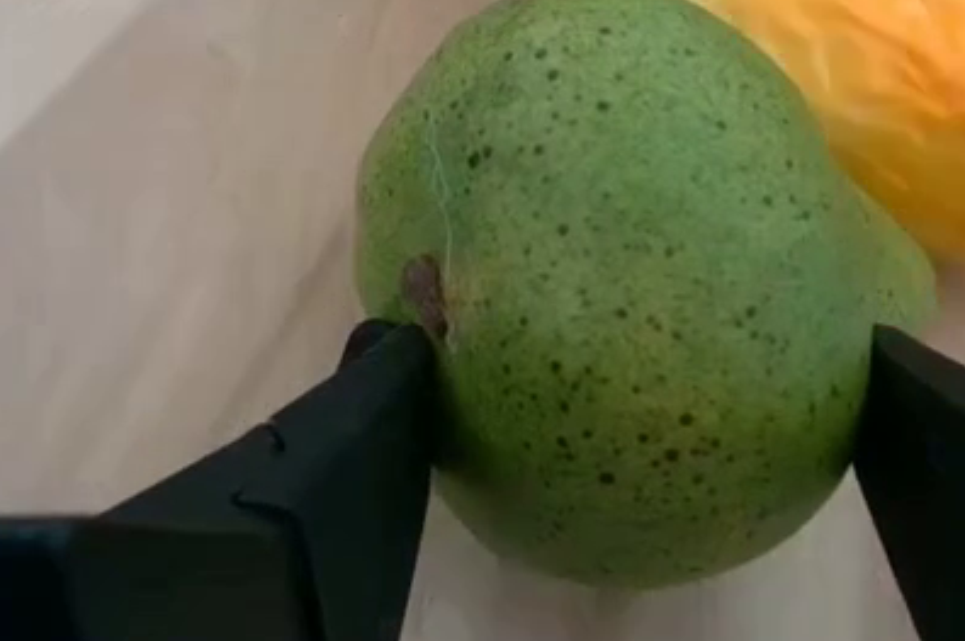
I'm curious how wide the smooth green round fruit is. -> 5.3 centimeters
